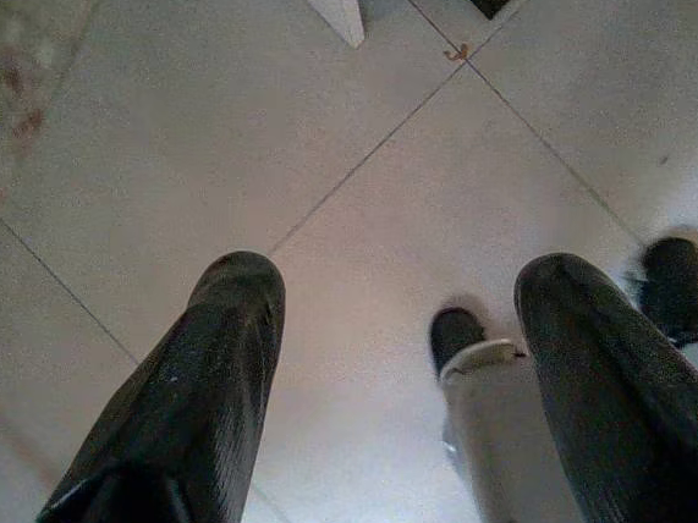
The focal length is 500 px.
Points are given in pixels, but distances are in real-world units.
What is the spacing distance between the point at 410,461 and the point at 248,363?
2.062 ft

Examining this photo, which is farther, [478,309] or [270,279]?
[478,309]

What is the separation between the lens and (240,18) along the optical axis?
643 millimetres

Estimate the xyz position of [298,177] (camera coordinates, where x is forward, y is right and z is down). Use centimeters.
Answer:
(64.2, -6.4, -10.7)

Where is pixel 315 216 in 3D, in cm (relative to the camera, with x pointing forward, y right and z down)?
(64.1, -4.2, -5.7)

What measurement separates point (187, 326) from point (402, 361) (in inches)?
22.96

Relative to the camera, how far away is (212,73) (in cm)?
65.2

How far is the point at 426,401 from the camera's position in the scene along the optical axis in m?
0.637

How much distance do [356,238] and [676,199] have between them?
0.394m

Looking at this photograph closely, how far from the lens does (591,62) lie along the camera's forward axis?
590 millimetres

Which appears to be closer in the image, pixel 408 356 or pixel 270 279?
pixel 270 279

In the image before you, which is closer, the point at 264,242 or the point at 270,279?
the point at 270,279

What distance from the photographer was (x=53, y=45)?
2.262 feet

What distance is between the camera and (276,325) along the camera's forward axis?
99mm

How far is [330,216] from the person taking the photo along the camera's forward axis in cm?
63.9

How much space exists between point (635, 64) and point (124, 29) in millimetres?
655

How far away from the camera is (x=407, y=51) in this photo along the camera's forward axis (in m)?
0.617
